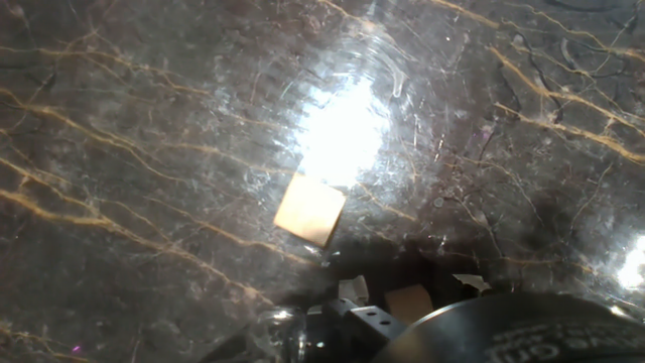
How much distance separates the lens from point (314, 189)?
9.05 inches

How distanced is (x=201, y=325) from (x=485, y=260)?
146 mm

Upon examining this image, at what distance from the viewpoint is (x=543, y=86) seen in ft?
0.758

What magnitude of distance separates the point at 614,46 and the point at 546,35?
1.37 inches

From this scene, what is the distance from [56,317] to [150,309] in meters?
0.047

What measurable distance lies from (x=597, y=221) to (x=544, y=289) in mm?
43

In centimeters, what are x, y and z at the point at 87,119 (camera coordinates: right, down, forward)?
(-12.3, -3.3, 23.3)

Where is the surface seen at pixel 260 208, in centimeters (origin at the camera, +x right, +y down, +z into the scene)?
(-3.5, 1.2, 23.1)

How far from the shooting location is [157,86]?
0.233 m

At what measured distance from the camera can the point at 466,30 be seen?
0.232 metres

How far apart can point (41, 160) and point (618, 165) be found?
0.291 m

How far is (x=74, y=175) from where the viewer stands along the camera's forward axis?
0.232 m

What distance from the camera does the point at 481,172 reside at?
230mm

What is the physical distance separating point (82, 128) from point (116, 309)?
93 mm

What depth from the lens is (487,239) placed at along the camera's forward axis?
23.0 cm

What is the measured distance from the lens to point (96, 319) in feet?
0.754

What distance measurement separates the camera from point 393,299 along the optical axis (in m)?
0.222

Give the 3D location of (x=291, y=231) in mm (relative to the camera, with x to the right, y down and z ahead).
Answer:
(-19, 24, 231)
